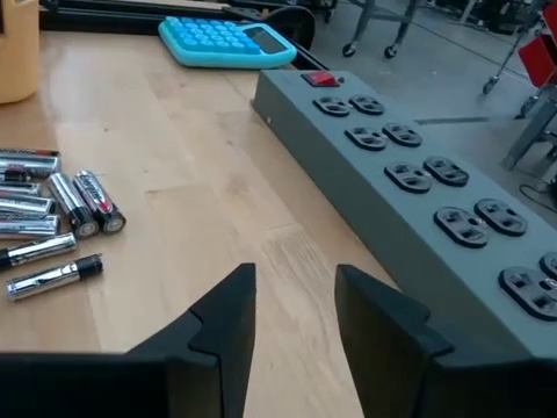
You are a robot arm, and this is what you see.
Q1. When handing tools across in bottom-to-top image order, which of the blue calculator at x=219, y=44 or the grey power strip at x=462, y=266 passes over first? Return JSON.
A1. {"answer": "the grey power strip"}

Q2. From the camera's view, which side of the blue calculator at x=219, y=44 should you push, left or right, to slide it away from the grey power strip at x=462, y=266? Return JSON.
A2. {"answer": "right"}

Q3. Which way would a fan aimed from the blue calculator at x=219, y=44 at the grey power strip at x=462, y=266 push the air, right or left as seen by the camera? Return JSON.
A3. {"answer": "right"}

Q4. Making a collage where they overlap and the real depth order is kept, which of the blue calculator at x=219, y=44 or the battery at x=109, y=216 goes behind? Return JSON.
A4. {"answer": "the blue calculator"}

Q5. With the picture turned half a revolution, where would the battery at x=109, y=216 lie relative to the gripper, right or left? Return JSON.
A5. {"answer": "right"}

